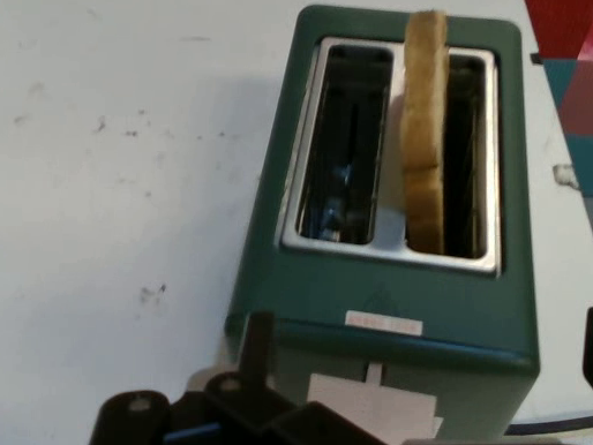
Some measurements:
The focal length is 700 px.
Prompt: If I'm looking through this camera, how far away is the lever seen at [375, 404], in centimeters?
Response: Approx. 30.2 centimeters

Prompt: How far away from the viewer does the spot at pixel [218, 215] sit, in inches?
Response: Approx. 20.4 inches

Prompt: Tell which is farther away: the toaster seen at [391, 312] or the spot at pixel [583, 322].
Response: The spot at pixel [583, 322]

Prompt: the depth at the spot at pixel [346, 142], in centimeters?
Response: Approx. 43.7 centimeters

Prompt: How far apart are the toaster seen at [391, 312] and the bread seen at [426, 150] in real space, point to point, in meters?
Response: Approx. 0.068 meters

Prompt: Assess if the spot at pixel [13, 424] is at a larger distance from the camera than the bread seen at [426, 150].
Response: Yes

